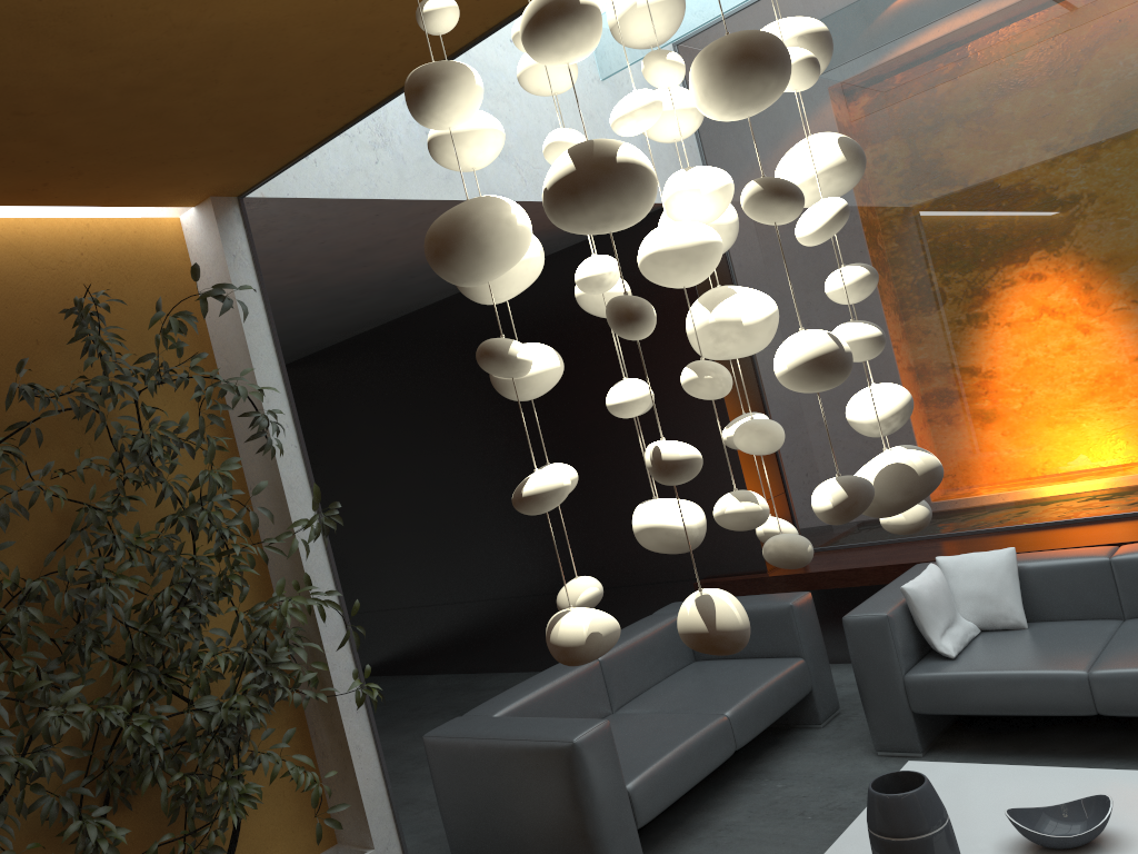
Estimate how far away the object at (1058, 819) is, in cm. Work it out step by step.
Edge pixels: (1007, 818), (1111, 801)
Actual size ≈ 33.0 cm
Size in pixels = √((1111 - 1007)² + (818 - 801)²) = 105 px
Focal length ≈ 990 px
Depth = focal length × actual size / size in pixels = 990 × 33.0 / 105 = 311.1 cm
